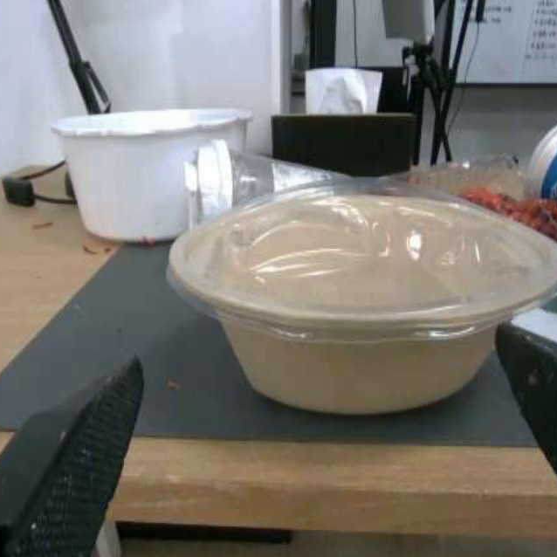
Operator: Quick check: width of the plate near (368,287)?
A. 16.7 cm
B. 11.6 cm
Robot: A
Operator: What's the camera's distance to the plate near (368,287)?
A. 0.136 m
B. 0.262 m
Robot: B
